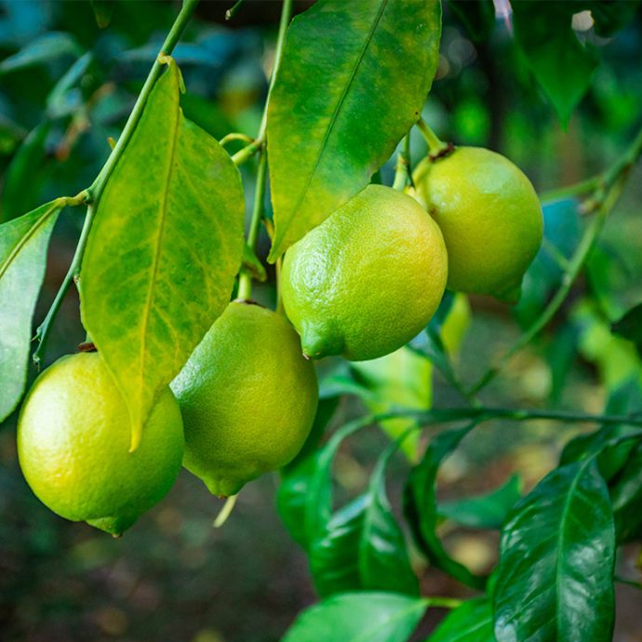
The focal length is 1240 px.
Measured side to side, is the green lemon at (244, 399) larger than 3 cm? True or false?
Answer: true
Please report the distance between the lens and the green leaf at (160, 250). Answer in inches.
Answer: approx. 16.3 in
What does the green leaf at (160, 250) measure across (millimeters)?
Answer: approx. 50 mm
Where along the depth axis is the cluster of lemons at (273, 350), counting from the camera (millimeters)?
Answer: approx. 475 mm
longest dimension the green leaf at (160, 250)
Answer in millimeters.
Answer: approx. 127 mm
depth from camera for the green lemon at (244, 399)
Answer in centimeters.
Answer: approx. 46.1 cm
